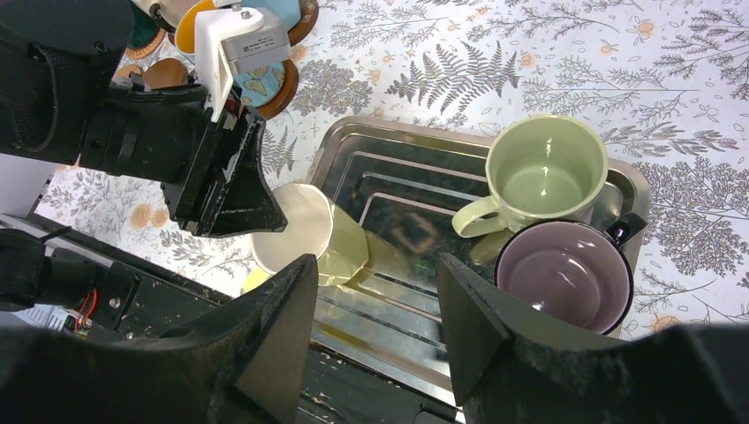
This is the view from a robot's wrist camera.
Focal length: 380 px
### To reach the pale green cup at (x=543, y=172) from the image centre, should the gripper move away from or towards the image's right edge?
towards

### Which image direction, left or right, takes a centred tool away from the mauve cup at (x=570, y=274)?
left

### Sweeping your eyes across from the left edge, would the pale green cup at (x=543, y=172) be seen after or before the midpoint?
after

